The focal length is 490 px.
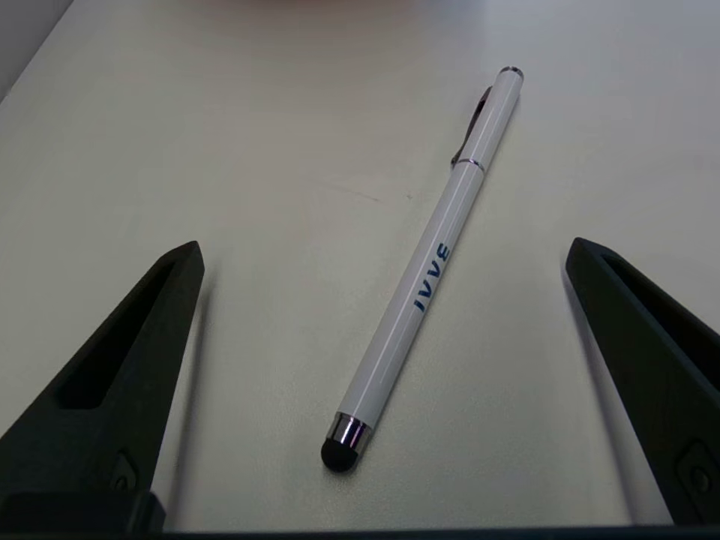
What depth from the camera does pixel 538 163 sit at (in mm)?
154

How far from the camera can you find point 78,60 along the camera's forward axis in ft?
0.62

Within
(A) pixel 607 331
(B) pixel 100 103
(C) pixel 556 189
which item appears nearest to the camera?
(A) pixel 607 331

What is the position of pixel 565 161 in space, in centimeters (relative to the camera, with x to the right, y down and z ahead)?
(6.5, -3.4, 15.4)

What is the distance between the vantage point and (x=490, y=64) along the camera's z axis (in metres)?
0.18

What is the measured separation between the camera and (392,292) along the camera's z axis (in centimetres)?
13.1

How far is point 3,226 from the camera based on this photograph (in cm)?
14.8

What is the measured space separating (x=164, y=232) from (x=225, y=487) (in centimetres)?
7.6

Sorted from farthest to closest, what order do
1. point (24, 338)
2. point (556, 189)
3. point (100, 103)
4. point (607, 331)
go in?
point (100, 103) > point (556, 189) > point (24, 338) > point (607, 331)

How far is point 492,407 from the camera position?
114 mm

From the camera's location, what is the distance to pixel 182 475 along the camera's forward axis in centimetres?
10.8

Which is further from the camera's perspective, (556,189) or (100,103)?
(100,103)

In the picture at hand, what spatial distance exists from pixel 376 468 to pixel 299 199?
0.267 feet

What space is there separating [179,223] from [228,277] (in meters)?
0.03

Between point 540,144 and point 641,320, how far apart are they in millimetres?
86

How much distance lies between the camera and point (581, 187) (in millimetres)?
148

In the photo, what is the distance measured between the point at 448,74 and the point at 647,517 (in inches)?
5.82

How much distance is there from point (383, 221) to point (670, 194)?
8.7cm

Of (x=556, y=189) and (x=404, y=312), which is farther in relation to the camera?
(x=556, y=189)

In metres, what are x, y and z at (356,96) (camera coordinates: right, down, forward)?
(-0.001, -0.062, 0.173)

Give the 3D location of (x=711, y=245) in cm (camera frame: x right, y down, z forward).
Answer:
(9.9, -0.7, 13.6)

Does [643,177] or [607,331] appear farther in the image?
[643,177]

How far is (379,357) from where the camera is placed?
113 millimetres
